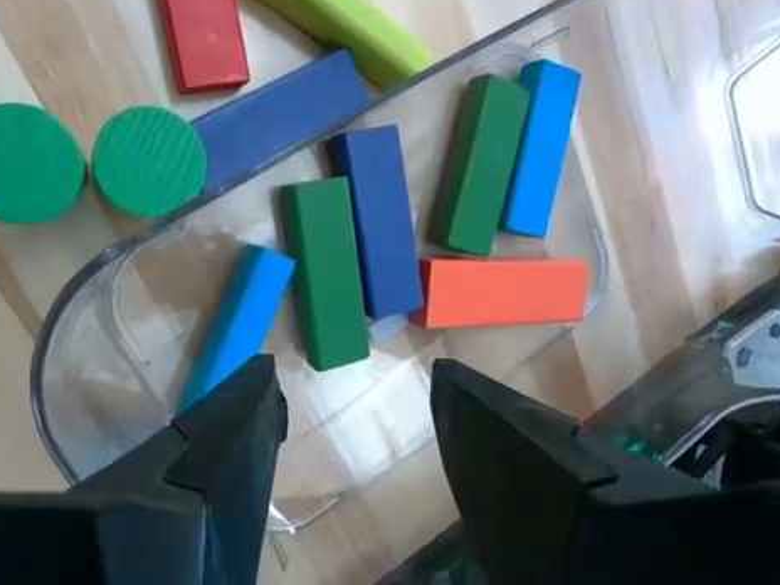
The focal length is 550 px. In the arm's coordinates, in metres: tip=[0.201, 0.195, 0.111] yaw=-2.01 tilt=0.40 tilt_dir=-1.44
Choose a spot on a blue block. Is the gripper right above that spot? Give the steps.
Blue block: at (362, 150)
Where the gripper would land: (256, 301)
Offset right in the image ~ 0.043 m
Offset up in the image ~ 0.054 m
Image right, in the arm's axes = (cos(yaw), sin(yaw)) = (cos(-2.01), sin(-2.01)) = (-0.425, -0.905)
Image up, in the arm's axes = (-sin(yaw), cos(yaw)) = (0.905, -0.425)
Move = offset right * image right + offset up * image up = 0.043 * (-0.425, -0.905) + 0.054 * (0.905, -0.425) = (0.031, -0.062) m
New position = tip + move = (0.201, 0.195) + (0.031, -0.062) = (0.232, 0.133) m
Distance to move = sqrt(0.031**2 + (-0.062)**2) = 0.069 m
Lined up (within 0.02 m)? 0.069 >= 0.02, so no
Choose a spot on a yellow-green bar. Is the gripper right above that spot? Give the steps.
Yellow-green bar: at (377, 36)
Where the gripper would land: (256, 301)
Offset right in the image ~ 0.047 m
Offset up in the image ~ 0.095 m
Image right, in the arm's axes = (cos(yaw), sin(yaw)) = (cos(-2.01), sin(-2.01)) = (-0.425, -0.905)
Image up, in the arm's axes = (-sin(yaw), cos(yaw)) = (0.905, -0.425)
Move = offset right * image right + offset up * image up = 0.047 * (-0.425, -0.905) + 0.095 * (0.905, -0.425) = (0.066, -0.083) m
New position = tip + move = (0.201, 0.195) + (0.066, -0.083) = (0.267, 0.112) m
Distance to move = sqrt(0.066**2 + (-0.083)**2) = 0.106 m
Lined up (within 0.02 m)? 0.106 >= 0.02, so no
